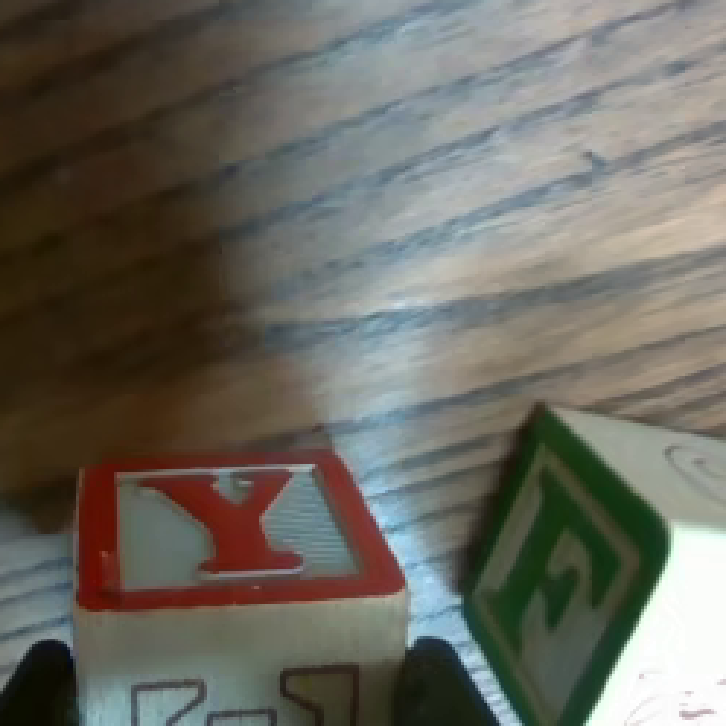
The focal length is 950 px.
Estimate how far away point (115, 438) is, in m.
0.108
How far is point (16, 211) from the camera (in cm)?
9.7
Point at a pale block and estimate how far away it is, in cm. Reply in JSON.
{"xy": [240, 587], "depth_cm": 9.1}
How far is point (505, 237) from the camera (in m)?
0.104
